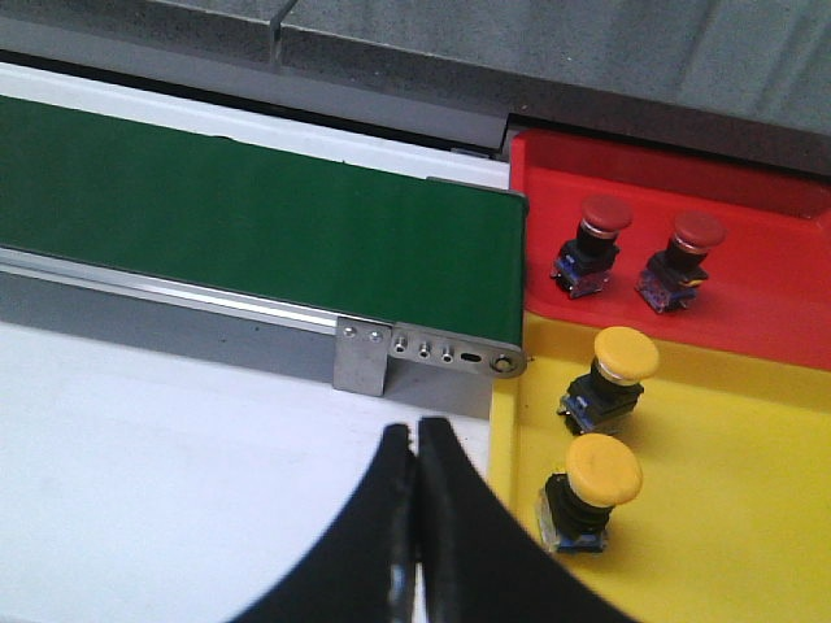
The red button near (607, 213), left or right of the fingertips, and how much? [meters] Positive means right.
+0.134
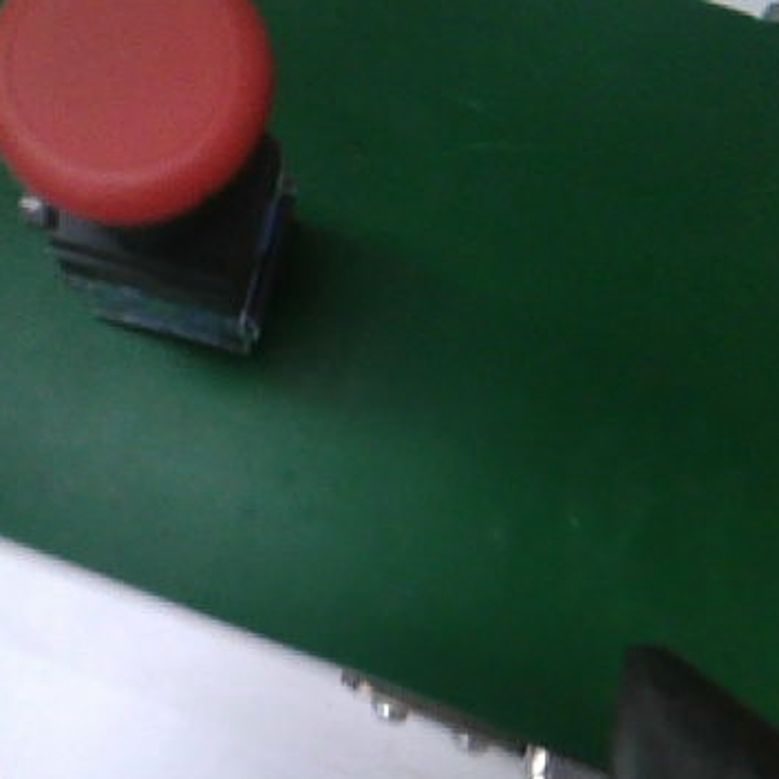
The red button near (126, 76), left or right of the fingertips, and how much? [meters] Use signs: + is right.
-0.024
